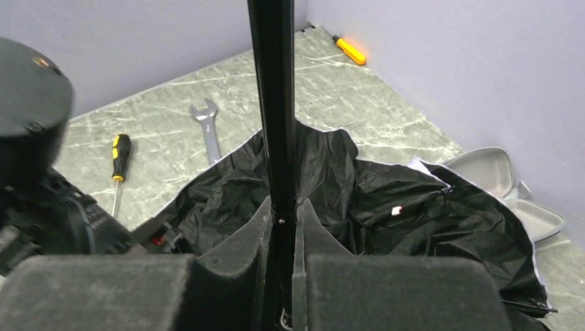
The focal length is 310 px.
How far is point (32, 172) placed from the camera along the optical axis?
162mm

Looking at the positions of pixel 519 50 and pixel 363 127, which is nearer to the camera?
pixel 519 50

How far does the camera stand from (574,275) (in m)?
0.403

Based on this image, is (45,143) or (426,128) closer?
(45,143)

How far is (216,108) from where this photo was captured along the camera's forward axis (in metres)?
0.575

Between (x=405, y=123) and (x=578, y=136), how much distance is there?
24.3 cm

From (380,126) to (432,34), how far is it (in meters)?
0.168

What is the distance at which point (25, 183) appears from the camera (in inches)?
6.60

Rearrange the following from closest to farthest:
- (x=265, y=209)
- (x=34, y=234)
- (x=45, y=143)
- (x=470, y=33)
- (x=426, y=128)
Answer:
(x=265, y=209) < (x=45, y=143) < (x=34, y=234) < (x=470, y=33) < (x=426, y=128)

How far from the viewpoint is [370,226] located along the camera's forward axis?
0.412 m

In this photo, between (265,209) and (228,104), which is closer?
(265,209)

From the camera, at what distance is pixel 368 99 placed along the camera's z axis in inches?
23.35

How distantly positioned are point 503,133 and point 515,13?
168 millimetres

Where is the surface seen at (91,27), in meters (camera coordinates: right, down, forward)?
(-0.335, -0.230, 0.518)

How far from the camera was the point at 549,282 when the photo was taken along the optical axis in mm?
399

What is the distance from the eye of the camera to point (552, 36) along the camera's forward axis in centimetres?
34.8

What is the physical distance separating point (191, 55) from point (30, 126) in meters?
0.565

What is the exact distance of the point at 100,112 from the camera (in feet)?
1.890

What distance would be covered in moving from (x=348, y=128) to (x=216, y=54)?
34.8 centimetres

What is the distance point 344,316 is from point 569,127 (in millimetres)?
489

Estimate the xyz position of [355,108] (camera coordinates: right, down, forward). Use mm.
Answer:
(119, -108, 578)

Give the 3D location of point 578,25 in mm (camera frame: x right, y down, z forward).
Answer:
(312, -153, 325)

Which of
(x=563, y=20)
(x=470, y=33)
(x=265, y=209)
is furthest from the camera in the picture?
(x=470, y=33)
